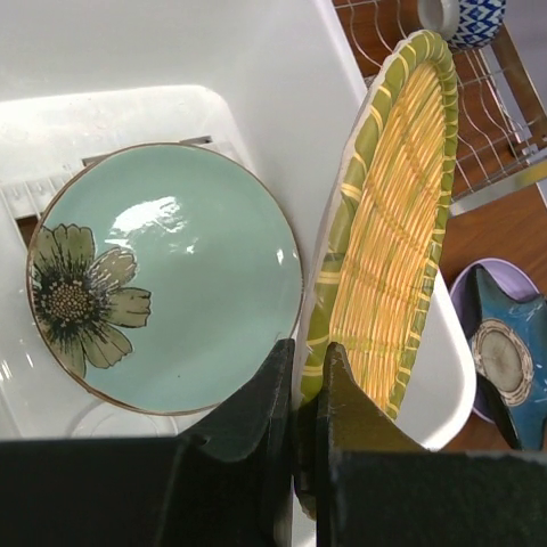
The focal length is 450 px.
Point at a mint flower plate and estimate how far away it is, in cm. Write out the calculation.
Pixel: (164, 276)
Edge pixels: (67, 372), (257, 181)
Size in pixels = √((257 − 67)² + (372 − 181)²) = 269 px
Physical size ≈ 19.6 cm
Depth = focal length × physical size / size in pixels = 450 × 19.6 / 269 = 32.8 cm
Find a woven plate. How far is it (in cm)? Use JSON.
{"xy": [375, 268], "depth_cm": 18.2}
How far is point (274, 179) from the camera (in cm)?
39.5
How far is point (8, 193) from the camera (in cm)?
30.6
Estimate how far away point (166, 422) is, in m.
0.328
